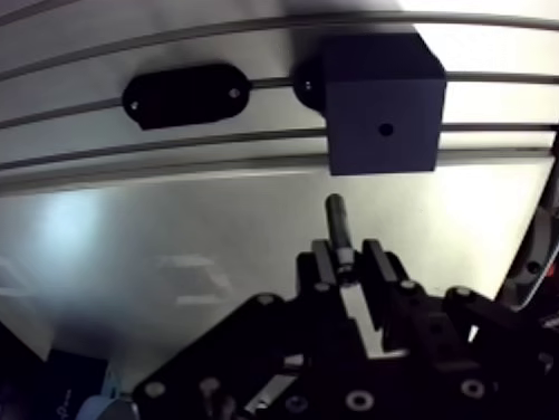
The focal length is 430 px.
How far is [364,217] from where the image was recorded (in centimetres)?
40.9

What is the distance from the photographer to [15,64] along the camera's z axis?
30.3cm

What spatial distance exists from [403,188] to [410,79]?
157mm

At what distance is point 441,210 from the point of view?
1.299 ft

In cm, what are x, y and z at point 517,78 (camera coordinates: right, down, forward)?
(19.7, -10.9, 30.3)

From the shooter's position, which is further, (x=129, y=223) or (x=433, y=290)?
(x=433, y=290)

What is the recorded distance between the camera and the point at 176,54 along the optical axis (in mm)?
304

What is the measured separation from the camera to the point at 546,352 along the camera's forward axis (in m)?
0.099

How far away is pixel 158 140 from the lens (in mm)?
363

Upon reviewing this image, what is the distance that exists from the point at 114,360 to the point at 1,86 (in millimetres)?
531

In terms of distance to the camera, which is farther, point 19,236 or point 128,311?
point 128,311

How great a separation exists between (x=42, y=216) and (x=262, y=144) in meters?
0.263

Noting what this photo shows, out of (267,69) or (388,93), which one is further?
(267,69)

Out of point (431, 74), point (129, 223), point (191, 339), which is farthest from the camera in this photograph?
point (191, 339)

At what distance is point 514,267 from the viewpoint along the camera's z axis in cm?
45.4

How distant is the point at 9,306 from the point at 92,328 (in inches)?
5.90

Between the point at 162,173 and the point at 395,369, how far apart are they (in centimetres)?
32.0

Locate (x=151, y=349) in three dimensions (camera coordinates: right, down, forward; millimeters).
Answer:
(-205, 223, 640)

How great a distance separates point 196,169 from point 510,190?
0.298m

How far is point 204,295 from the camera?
51.8cm

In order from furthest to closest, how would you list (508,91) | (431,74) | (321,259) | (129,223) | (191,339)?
(191,339), (129,223), (508,91), (431,74), (321,259)

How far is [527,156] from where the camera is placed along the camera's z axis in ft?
1.141

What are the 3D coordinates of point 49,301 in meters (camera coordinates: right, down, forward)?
(-0.339, 0.134, 0.558)
